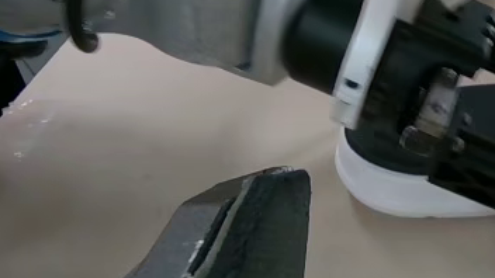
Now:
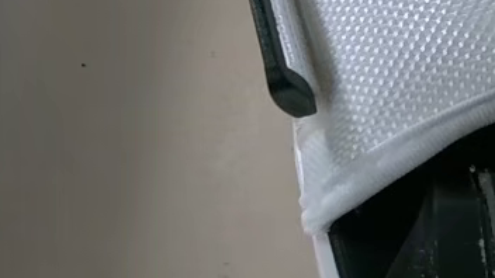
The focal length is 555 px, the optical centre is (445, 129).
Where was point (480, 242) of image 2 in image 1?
on the gripper
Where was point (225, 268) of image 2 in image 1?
out of view
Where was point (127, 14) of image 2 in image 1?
out of view
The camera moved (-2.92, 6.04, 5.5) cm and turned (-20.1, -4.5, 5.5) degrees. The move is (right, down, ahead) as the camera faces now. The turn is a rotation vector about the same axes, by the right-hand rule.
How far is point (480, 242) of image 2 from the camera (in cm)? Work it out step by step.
Same point in image 1: it moves with the camera, so can't triangulate
Estimated depth ≈ 6.8 cm
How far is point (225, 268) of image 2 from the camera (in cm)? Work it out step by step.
Same point in image 1: out of view, so can't triangulate
Estimated depth ≈ 10.9 cm
